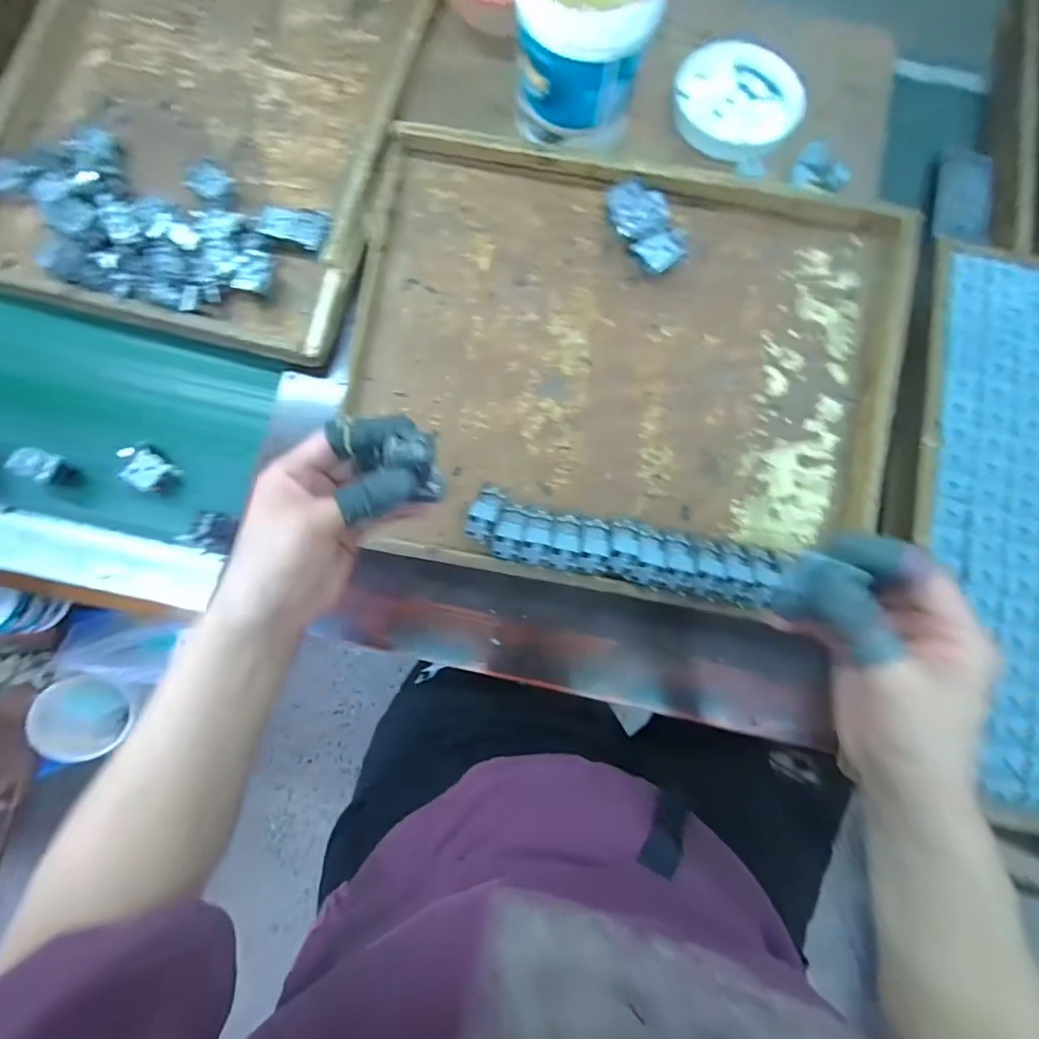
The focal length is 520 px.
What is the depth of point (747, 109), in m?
0.529
